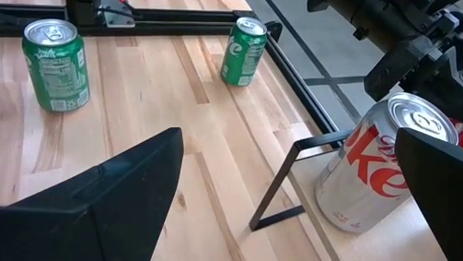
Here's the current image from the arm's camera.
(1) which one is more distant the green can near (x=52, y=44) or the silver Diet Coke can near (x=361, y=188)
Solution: The more distant is the green can.
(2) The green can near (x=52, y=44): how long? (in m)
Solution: Estimated 0.125 meters.
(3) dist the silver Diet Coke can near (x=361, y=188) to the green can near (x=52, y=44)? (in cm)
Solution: It's about 37.4 centimeters.
